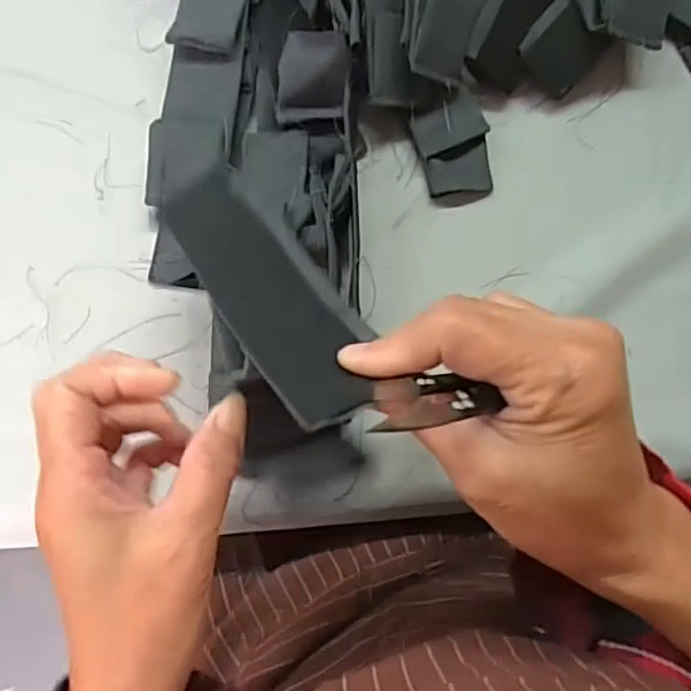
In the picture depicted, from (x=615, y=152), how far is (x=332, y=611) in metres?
0.337

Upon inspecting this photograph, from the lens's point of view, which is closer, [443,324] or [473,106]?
[443,324]

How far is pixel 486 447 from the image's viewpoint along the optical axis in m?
0.204

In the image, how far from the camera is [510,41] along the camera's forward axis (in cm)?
41.1

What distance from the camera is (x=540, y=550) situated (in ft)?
0.708

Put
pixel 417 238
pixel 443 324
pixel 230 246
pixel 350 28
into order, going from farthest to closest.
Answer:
pixel 417 238 > pixel 350 28 > pixel 230 246 > pixel 443 324

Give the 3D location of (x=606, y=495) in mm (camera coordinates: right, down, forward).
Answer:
(80, 46, 199)

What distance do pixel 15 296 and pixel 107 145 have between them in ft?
0.366

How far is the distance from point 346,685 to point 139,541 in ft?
0.299

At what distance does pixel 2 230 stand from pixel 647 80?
16.91 inches

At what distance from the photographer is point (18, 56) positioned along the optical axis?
1.402 feet

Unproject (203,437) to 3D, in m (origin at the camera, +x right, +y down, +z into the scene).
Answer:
(-0.052, 0.034, 0.238)

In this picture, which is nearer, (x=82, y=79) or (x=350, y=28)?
(x=350, y=28)

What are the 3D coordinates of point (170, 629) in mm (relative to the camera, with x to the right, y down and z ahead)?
(-56, 91, 210)

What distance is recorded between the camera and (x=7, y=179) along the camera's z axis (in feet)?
1.342

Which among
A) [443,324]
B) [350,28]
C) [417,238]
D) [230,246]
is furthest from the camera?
[417,238]

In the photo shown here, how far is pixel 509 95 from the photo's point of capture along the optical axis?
0.424 m

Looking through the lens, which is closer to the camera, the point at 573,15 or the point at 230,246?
the point at 230,246

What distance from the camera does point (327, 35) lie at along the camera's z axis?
0.376 meters

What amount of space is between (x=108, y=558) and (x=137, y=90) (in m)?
0.322

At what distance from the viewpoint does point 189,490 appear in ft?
0.740

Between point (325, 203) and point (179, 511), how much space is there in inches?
7.83

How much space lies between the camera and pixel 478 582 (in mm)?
402
